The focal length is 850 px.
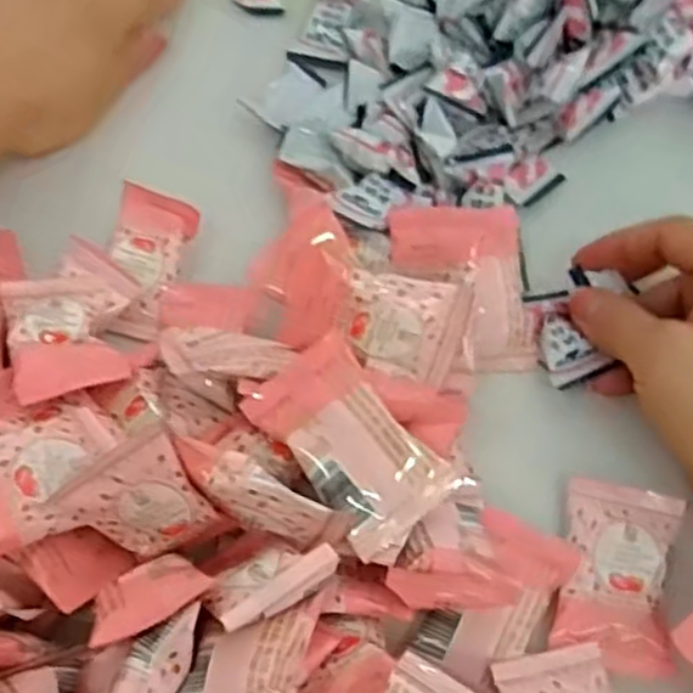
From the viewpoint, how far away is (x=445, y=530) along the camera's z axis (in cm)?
28.5

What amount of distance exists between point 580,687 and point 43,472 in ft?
0.626

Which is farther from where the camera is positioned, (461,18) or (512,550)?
(461,18)

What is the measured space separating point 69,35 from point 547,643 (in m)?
0.328

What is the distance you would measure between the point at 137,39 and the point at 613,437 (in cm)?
28.8

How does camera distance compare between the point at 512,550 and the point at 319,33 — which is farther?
the point at 319,33

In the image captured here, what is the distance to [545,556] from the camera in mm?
307

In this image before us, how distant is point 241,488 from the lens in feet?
0.856

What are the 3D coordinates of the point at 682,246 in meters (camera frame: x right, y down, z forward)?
(0.124, -0.035, 0.337)

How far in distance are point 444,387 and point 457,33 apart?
0.192 metres

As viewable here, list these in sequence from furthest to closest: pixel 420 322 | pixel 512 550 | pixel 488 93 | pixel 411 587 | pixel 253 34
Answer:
pixel 253 34, pixel 488 93, pixel 420 322, pixel 512 550, pixel 411 587

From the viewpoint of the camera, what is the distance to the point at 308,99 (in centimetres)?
41.8

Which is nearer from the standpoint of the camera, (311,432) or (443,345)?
(311,432)

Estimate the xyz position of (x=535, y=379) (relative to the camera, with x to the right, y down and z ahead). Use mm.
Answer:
(76, 15, 354)

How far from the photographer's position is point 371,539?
0.905ft

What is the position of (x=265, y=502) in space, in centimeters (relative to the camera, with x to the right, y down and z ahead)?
(-2.5, 4.9, 26.1)

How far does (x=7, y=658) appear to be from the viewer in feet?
0.768

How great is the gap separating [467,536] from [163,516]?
0.334 feet

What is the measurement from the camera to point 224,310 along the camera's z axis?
13.99 inches

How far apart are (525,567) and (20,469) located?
0.576ft

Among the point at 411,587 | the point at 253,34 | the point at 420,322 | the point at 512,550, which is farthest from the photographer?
the point at 253,34

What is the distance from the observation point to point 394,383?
0.993 feet

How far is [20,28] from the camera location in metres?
0.373
